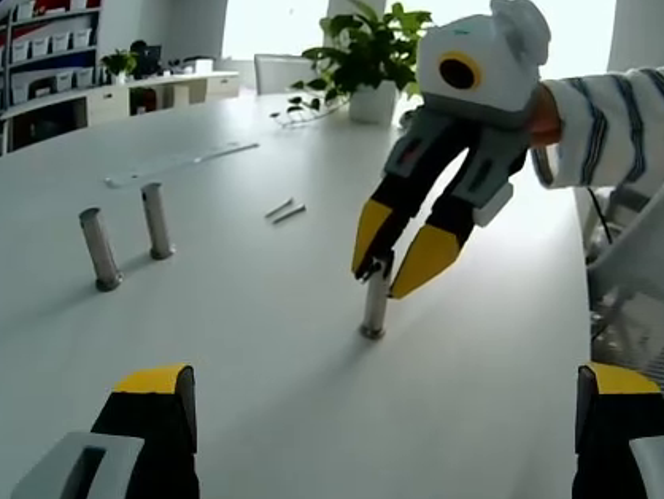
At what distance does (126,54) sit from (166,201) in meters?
2.958

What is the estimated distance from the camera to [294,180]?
18.30 inches

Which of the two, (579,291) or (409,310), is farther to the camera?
(579,291)

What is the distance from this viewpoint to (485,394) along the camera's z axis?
0.182 meters

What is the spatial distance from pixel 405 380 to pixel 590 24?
8.518ft

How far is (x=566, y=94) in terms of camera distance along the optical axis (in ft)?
0.628

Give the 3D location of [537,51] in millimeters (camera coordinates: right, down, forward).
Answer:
(115, -114, 143)

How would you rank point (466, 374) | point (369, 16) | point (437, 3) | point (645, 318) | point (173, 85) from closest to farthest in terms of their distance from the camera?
point (466, 374)
point (645, 318)
point (369, 16)
point (437, 3)
point (173, 85)

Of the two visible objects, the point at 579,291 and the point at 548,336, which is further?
the point at 579,291

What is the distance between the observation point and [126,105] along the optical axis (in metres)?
2.194

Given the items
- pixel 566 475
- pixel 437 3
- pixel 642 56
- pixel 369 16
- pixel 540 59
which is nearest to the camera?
pixel 566 475

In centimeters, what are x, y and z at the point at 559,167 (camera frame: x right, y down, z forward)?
(18.4, -6.5, 22.4)

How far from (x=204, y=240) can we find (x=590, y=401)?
320mm

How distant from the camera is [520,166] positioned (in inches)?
7.42

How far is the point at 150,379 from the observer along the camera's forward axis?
0.296 ft

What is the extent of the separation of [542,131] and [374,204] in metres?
0.140

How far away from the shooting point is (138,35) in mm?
3650

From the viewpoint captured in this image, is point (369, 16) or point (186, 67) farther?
point (186, 67)

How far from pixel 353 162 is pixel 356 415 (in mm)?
446

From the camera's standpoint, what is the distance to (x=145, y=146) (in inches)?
22.58

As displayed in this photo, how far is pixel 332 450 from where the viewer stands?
0.153 meters

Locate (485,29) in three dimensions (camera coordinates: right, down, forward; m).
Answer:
(0.083, -0.124, 0.147)

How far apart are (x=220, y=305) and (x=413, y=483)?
0.578ft
